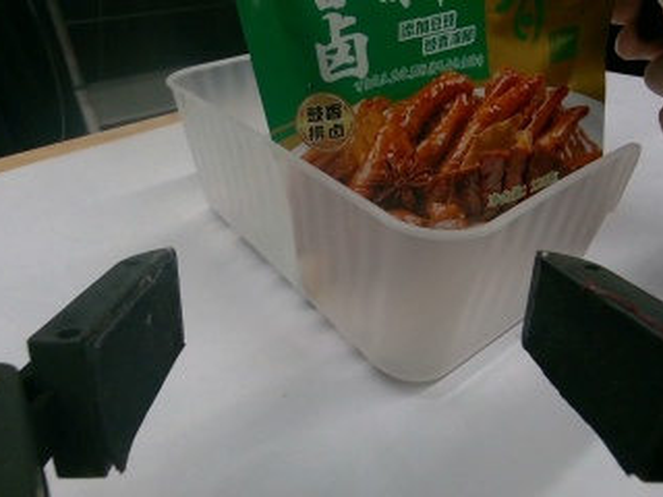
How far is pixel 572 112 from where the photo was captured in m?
0.217

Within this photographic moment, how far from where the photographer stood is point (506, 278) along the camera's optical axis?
0.179m

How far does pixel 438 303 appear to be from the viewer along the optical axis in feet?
0.533

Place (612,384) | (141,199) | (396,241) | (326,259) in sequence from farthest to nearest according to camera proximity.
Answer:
(141,199) > (326,259) > (396,241) > (612,384)

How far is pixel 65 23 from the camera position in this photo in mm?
1385

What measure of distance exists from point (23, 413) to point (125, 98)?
180.8 centimetres

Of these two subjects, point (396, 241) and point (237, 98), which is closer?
point (396, 241)

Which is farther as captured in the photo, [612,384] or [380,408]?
[380,408]

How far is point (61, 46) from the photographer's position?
1400mm

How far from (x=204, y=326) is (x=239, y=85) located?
168 millimetres

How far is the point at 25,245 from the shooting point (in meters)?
0.295

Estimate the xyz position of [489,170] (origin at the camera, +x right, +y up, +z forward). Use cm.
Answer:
(7.2, 3.5, 20.7)

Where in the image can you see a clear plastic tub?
[411,274]

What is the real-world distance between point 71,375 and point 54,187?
35.7 cm

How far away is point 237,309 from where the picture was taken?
0.244 meters

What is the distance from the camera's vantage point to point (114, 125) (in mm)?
1632

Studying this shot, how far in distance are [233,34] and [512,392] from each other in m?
1.882

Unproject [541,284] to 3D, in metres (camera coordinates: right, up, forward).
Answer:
(0.042, -0.007, 0.092)
